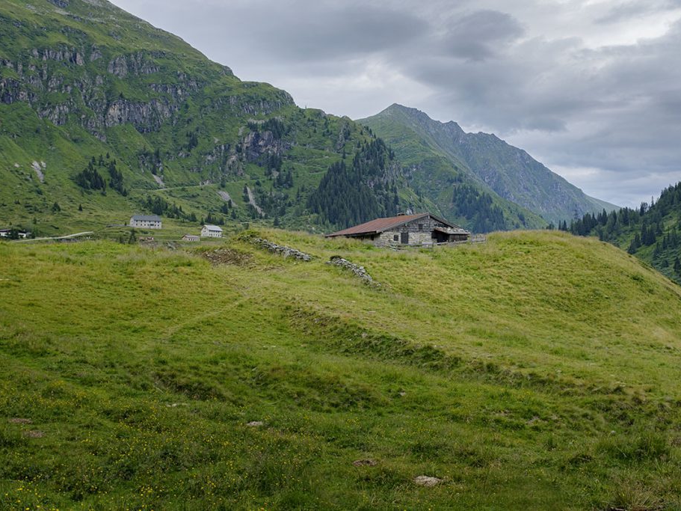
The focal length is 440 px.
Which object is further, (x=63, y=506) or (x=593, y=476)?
(x=593, y=476)

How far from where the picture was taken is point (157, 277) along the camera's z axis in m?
34.8

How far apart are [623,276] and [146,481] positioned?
2033 inches

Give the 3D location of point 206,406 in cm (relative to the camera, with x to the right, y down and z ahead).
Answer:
(-506, 571, 1659)

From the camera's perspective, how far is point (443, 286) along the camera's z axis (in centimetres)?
4260

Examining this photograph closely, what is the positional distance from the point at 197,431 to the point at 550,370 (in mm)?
16838

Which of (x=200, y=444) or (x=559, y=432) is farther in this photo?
(x=559, y=432)

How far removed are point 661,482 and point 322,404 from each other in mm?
10944

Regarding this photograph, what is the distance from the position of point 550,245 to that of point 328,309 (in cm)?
3751

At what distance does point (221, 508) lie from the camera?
10172mm

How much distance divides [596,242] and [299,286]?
155ft

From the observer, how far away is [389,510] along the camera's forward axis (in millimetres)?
10267

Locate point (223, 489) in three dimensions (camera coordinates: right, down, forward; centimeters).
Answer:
(-292, 585, 1098)

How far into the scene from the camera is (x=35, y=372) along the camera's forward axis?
56.5 ft

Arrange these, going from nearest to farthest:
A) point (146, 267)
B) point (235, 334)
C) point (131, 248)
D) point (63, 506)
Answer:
point (63, 506)
point (235, 334)
point (146, 267)
point (131, 248)

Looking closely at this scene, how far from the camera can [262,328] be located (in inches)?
1116

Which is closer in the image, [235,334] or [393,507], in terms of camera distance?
[393,507]

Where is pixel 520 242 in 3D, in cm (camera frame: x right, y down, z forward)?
(2368, -174, 5843)

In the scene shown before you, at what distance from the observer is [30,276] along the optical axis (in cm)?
3042

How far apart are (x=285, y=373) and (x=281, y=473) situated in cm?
837

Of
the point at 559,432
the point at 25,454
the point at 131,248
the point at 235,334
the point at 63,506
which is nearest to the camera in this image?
the point at 63,506

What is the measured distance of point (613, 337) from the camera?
34785mm

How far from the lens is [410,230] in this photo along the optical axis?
227 ft
